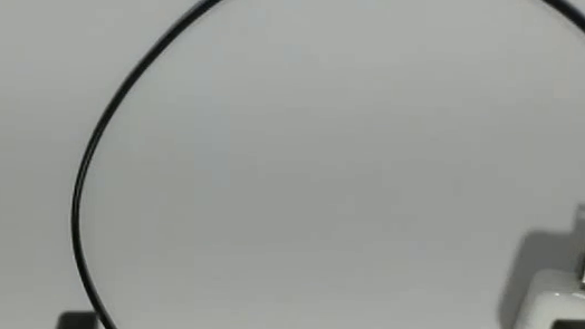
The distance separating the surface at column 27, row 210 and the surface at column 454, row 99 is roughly 22 centimetres.
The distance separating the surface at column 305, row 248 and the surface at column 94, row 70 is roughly 13 centimetres.
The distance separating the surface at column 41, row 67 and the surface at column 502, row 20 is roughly 21 centimetres.
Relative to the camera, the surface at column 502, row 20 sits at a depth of 35 centimetres.
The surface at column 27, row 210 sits 42 centimetres from the camera.
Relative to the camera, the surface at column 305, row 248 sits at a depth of 39 centimetres.
